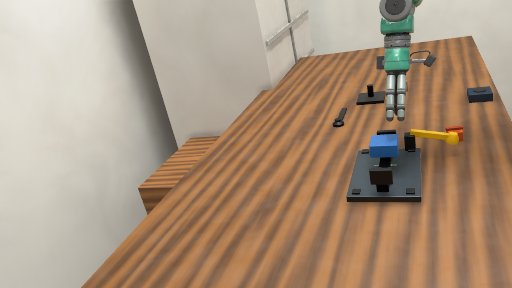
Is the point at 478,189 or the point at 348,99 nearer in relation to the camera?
the point at 478,189

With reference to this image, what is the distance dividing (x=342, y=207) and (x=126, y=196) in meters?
1.355

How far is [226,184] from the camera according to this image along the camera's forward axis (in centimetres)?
110.9

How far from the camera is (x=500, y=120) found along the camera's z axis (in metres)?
1.116

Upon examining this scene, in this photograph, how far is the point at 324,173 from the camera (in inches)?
41.50

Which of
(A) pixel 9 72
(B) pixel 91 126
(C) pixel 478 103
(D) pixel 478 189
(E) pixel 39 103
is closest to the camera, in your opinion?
(D) pixel 478 189

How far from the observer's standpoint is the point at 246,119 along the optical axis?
5.018ft

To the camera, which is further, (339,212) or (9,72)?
(9,72)

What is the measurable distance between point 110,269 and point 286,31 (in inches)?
57.37

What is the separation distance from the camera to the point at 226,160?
4.084ft

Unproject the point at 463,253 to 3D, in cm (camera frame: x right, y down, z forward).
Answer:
(34.5, 18.2, 71.0)

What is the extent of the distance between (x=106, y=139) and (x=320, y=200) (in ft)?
4.108

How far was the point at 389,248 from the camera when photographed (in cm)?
75.9

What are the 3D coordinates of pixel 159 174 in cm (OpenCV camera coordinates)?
(-39.4, 12.5, 174.3)

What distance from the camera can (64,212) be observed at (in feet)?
5.442

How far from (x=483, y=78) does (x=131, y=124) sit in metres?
1.505

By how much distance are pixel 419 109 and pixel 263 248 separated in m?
0.731

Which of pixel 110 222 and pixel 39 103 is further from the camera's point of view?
pixel 110 222

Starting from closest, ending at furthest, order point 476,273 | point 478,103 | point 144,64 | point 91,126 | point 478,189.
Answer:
point 476,273 → point 478,189 → point 478,103 → point 91,126 → point 144,64

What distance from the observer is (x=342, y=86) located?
1.644m

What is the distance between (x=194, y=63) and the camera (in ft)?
6.132

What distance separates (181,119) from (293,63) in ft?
2.005

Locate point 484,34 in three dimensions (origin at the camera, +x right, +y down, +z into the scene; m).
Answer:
(1.258, -0.603, 2.349)
